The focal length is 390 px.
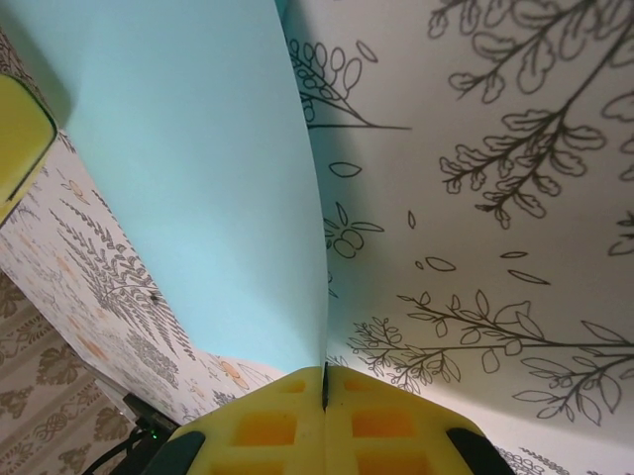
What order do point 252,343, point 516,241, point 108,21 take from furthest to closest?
point 252,343 → point 108,21 → point 516,241

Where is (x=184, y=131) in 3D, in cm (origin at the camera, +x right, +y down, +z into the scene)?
(-3.0, -2.3, 8.5)

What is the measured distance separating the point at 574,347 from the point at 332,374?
4.6cm

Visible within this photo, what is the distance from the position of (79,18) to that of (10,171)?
36mm

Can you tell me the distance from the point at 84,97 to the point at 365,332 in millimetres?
93

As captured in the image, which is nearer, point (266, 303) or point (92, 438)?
point (266, 303)

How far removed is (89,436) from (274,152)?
0.75m

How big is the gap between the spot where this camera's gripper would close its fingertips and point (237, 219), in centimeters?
4.5

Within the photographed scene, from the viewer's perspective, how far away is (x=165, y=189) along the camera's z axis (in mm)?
103

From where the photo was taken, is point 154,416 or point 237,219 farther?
point 154,416

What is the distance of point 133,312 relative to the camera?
8.52 inches

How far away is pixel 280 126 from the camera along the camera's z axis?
0.07 m

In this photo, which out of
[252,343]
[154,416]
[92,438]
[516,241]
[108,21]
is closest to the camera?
[516,241]

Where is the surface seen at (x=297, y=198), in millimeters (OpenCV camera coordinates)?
(-4, -8, 78)

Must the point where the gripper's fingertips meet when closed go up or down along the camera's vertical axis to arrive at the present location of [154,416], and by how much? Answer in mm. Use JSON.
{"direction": "down", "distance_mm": 155}

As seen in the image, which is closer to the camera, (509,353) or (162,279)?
(509,353)

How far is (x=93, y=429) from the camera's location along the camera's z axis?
63.5 centimetres

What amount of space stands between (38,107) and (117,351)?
0.982 feet

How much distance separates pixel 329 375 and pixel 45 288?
0.38 meters

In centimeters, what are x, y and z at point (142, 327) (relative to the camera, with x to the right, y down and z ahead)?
(-10.4, 5.3, 22.4)

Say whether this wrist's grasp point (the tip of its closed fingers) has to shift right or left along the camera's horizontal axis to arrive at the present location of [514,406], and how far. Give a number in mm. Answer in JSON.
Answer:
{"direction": "right", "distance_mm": 39}

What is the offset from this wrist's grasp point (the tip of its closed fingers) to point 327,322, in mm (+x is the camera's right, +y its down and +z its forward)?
(1, -13, 8)

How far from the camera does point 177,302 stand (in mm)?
145

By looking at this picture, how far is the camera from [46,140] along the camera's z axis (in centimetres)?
8.6

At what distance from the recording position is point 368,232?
74mm

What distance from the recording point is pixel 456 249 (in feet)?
0.21

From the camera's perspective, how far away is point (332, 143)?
6.7 centimetres
